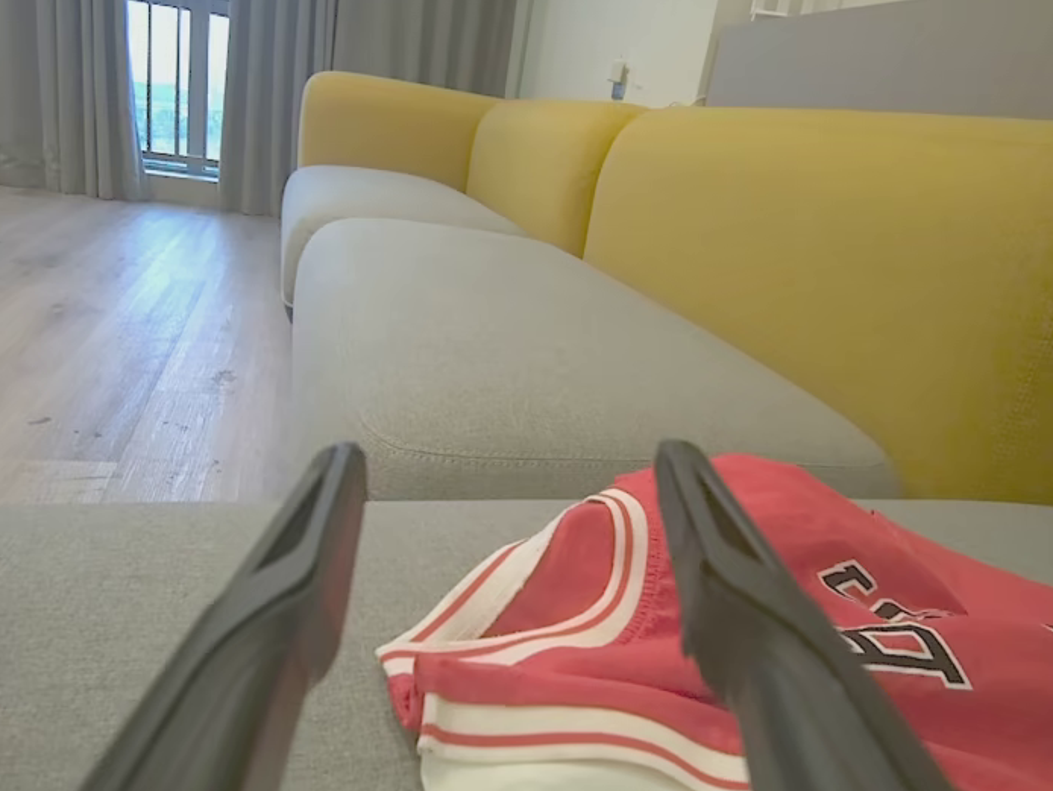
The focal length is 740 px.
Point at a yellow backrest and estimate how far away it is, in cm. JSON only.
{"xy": [994, 277], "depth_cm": 69.8}
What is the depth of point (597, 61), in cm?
242.6
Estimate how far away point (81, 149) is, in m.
3.114
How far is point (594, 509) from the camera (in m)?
0.339
